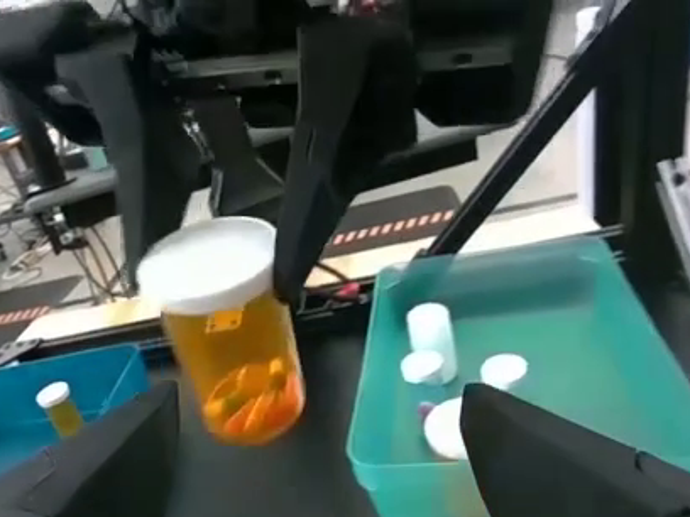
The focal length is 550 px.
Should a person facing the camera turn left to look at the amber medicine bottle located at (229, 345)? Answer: no
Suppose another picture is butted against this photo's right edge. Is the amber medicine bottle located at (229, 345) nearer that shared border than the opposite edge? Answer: no
